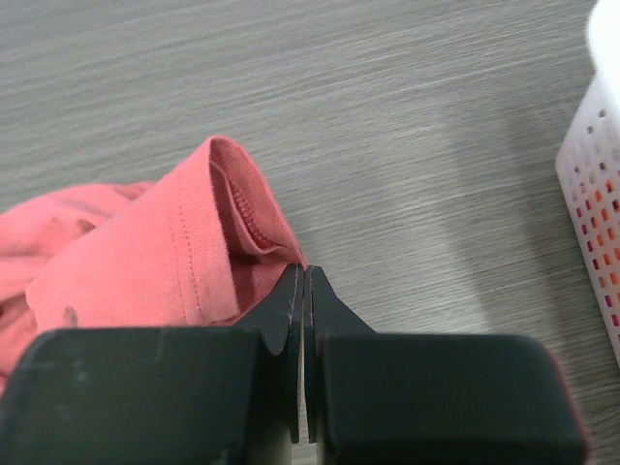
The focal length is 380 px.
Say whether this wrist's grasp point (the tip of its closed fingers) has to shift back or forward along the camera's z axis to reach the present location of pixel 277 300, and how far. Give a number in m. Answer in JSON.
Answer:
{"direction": "back", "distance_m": 0.044}

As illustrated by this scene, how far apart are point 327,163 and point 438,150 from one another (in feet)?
0.255

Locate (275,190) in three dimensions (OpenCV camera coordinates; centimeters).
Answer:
(-2.5, -2.9, 26.3)

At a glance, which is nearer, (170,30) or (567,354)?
(567,354)

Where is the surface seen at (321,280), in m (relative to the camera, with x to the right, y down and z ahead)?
(0.003, 0.016, 0.127)

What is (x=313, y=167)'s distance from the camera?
267 mm

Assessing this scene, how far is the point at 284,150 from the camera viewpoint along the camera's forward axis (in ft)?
0.892

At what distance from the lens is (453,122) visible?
0.271 metres

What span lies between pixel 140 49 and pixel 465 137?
26.5cm

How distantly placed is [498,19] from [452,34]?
3.9 centimetres

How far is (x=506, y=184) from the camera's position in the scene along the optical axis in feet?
0.835

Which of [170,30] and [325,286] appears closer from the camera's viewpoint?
[325,286]

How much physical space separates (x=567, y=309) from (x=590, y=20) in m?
0.157

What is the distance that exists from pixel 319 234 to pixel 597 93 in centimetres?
16.6

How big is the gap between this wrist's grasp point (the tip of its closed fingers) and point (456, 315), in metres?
0.127

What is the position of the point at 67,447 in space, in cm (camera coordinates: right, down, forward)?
(-1.9, 1.7, 2.9)

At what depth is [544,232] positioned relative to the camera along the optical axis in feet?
0.799

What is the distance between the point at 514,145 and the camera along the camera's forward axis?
0.263 metres

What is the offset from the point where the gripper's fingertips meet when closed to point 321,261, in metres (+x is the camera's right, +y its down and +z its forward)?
(0.009, 0.001, 0.097)

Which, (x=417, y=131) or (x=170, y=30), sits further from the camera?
(x=170, y=30)

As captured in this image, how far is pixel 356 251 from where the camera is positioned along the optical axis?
247 millimetres

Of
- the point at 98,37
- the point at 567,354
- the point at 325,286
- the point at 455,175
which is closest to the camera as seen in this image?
the point at 325,286

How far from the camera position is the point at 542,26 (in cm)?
29.1

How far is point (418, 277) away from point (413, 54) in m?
0.173

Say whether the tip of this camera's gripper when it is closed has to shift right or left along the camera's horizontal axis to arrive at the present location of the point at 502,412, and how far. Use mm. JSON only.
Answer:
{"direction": "right", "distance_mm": 18}

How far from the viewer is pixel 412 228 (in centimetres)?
24.9

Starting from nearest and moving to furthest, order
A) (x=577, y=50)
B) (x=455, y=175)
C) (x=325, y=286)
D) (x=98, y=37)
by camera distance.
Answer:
(x=325, y=286)
(x=455, y=175)
(x=577, y=50)
(x=98, y=37)
